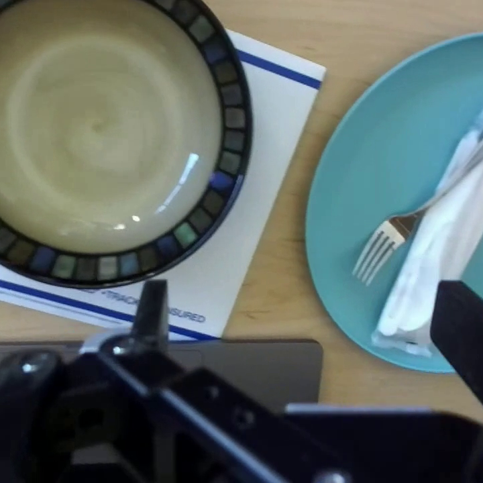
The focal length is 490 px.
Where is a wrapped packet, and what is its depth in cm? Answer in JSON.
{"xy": [438, 261], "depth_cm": 37.1}
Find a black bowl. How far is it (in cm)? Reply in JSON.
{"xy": [96, 133], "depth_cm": 34.0}
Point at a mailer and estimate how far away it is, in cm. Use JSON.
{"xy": [204, 286], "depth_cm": 38.7}
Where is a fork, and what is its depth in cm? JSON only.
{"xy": [437, 196], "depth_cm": 37.1}
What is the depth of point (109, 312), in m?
0.383
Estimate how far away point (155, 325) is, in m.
0.128
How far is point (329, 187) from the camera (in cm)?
36.6
